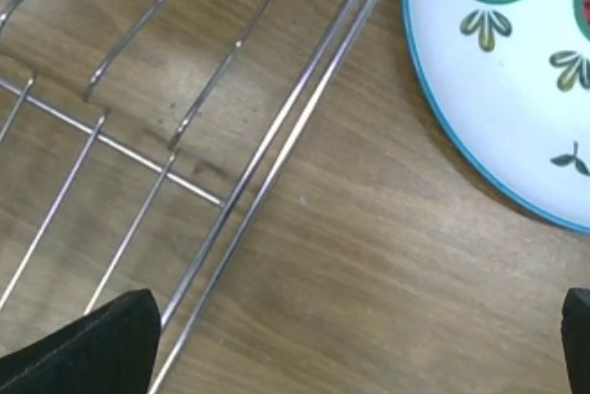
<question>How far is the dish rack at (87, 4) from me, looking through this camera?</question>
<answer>around 0.292 m</answer>
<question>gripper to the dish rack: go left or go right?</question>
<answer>left</answer>
